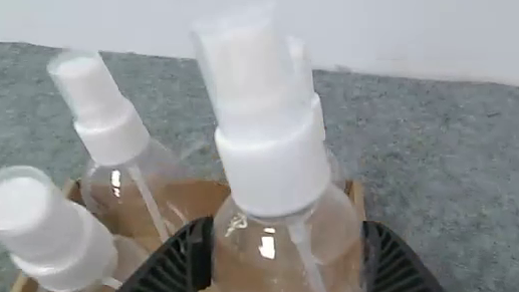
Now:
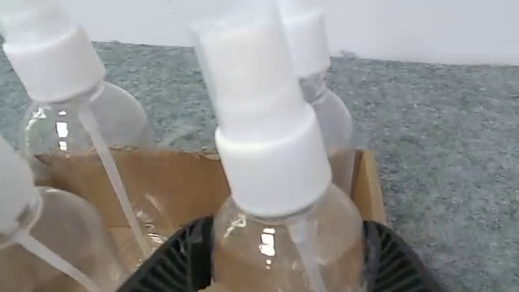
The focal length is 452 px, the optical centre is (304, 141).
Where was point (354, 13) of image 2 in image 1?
[349, 34]
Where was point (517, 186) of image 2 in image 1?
[484, 200]
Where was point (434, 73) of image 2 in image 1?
[420, 88]
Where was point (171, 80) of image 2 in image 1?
[184, 93]
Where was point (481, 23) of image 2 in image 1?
[463, 46]
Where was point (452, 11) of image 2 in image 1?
[437, 35]
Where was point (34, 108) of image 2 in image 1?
[98, 169]
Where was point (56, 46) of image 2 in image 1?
[118, 126]
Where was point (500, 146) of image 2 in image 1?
[473, 162]
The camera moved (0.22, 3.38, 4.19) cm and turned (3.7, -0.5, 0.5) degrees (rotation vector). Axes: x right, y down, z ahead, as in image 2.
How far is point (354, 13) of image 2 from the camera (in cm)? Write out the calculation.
Same point in image 1: (349, 34)
Lens distortion: small
Corrected for the turn = (349, 34) rotated by (-3.7, 0.5, -0.5) degrees = (352, 64)
Shift in y = 64 - 13 = 51 px
Pixels from centre = 64 - 141 = -77 px
Depth = (focal length * move down - pixels from centre * move ahead) / shift = (452 * 3.38 - (-77) * 4.19) / 51 = (1527.76 - (-322.63)) / 51 = 1850.39 / 51 = 36.3 cm
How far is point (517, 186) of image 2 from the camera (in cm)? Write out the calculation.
Same point in image 1: (484, 200)
Lens distortion: small
Corrected for the turn = (484, 200) rotated by (-3.7, 0.5, -0.5) degrees = (491, 229)
Shift in y = 229 - 186 = 43 px
Pixels from centre = 229 - 141 = 88 px
Depth = (focal length * move down - pixels from centre * move ahead) / shift = (452 * 3.38 - 88 * 4.19) / 43 = (1527.76 - 368.72) / 43 = 1159.04 / 43 = 27.0 cm
